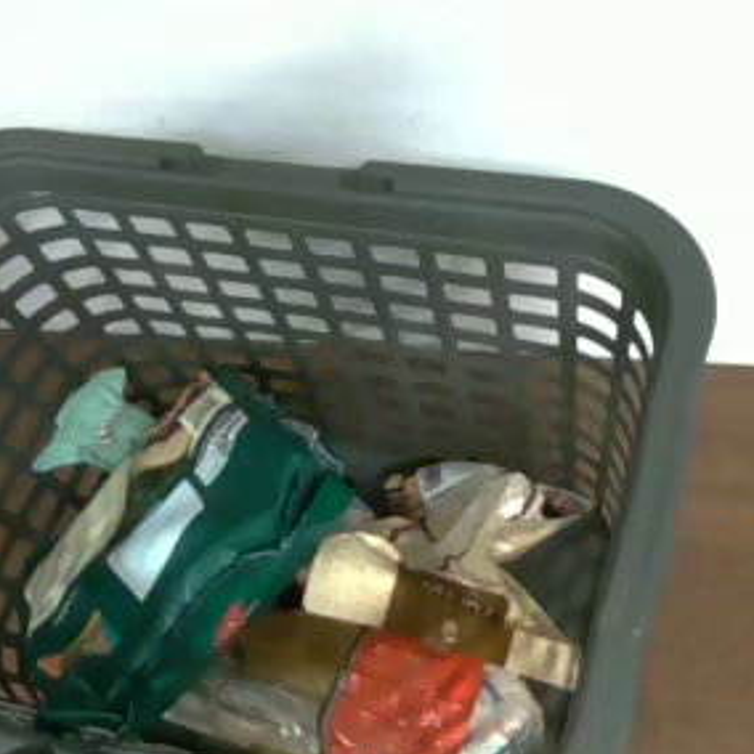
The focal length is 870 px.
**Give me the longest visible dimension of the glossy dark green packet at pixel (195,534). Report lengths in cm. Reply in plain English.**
19.7 centimeters.

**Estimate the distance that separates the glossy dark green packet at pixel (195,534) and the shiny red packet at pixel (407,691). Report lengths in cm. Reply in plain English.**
The distance is about 13.7 centimeters.

